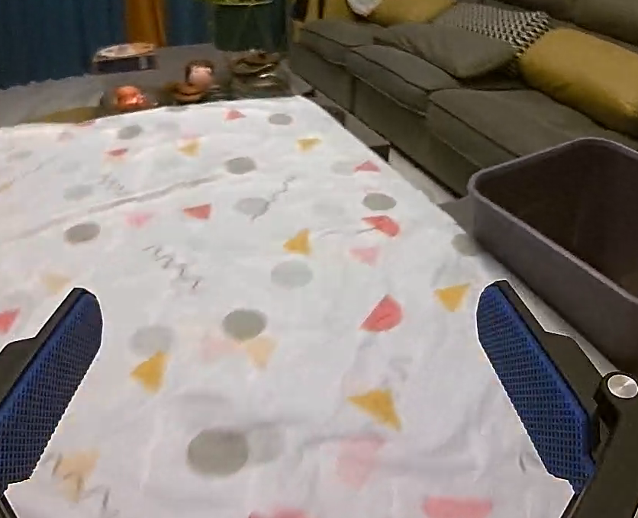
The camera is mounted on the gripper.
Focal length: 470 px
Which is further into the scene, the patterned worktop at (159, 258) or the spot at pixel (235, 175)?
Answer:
spot at pixel (235, 175)
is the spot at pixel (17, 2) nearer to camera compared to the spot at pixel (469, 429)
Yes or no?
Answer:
no
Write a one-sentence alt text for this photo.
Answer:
A robot gripper's view over a cloth-covered table with an open bin to the right and a sofa with cushions behind.
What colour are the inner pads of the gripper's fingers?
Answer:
Dark blue
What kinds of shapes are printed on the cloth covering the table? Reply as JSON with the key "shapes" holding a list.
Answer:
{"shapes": ["circles", "triangles", "rounded wedges", "squiggly lines"]}
